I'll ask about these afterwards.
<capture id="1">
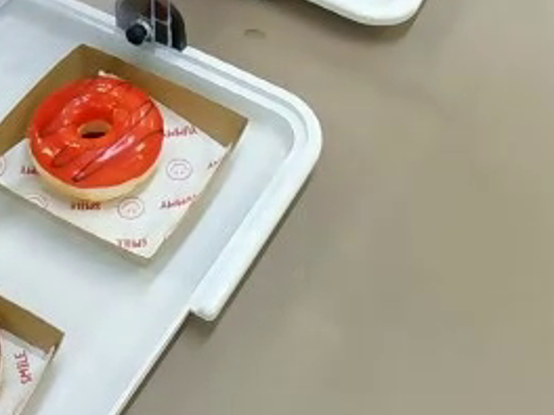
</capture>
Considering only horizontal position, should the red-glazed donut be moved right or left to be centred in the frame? right
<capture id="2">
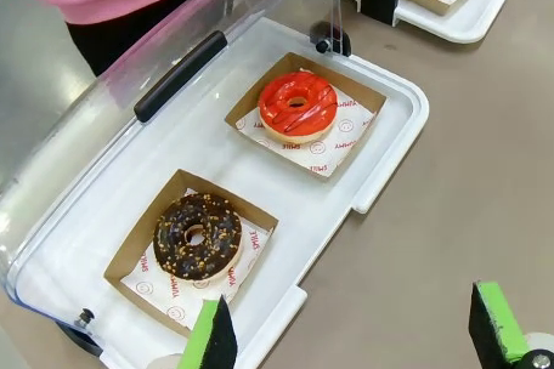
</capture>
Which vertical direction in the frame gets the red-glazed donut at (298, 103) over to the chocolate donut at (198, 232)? down
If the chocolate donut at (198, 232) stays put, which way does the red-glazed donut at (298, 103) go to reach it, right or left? left
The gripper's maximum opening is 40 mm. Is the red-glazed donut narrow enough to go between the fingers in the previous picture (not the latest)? no
